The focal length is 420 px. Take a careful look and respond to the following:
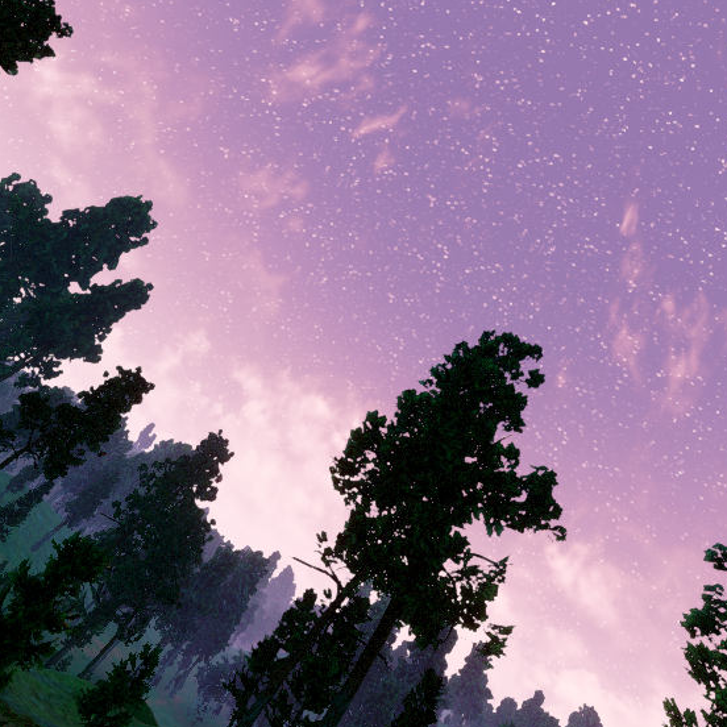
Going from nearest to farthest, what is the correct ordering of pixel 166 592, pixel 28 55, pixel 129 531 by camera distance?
1. pixel 28 55
2. pixel 166 592
3. pixel 129 531

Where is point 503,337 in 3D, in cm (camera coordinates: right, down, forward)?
(1307, -228, 3946)

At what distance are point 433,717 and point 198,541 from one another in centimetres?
5076

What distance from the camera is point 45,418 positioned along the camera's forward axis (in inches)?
1623

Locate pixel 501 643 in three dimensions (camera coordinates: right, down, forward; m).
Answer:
(7.05, 14.31, 21.14)

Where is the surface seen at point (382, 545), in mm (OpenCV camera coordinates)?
(1173, 10943, 24827)

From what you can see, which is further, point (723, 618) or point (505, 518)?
point (505, 518)

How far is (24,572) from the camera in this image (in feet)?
47.7

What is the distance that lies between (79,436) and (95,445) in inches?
70.3

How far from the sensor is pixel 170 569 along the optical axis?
68.6 m

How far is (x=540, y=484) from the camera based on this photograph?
26536 mm

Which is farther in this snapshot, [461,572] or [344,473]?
[344,473]

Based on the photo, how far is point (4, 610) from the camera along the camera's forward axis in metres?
67.7

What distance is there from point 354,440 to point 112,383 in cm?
3165

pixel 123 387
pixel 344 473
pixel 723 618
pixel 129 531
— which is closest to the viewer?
pixel 723 618

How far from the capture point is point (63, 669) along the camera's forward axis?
224ft

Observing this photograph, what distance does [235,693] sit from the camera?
1593 inches

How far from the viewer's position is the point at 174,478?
74.6 m

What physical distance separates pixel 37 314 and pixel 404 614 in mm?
83367

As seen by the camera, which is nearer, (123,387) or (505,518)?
(505,518)

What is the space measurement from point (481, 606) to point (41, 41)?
52.5 meters

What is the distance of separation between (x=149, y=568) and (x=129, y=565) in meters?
4.57

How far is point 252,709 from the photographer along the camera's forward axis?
21820 mm
